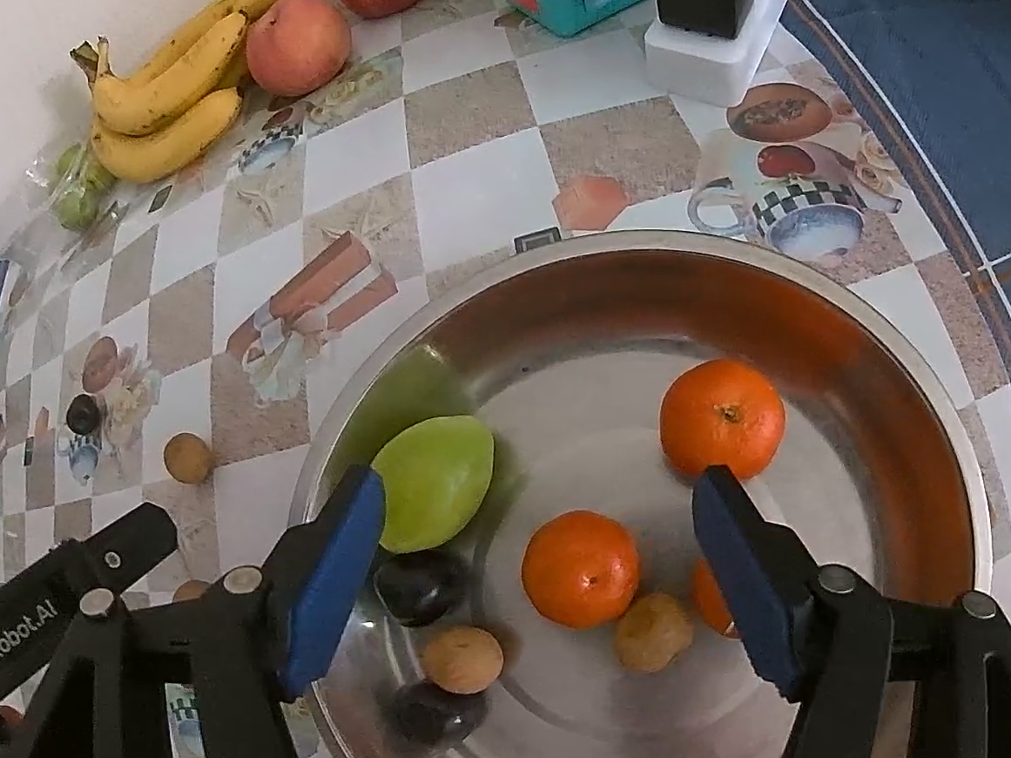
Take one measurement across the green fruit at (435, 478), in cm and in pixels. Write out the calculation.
Actual size: about 4.2 cm
Edges: (429, 419), (443, 543)
Apparent size = sqrt((443 - 429)^2 + (543 - 419)^2) = 125 px
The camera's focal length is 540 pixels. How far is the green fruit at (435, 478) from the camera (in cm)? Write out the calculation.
Distance from the camera = focal length * actual size / apparent size = 540 * 4.2 / 125 = 18.1 cm
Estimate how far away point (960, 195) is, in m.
0.181
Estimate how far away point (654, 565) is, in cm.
16.8
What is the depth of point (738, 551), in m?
0.083
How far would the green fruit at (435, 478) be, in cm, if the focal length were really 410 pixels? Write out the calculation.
Distance from the camera = focal length * actual size / apparent size = 410 * 4.2 / 125 = 13.8 cm
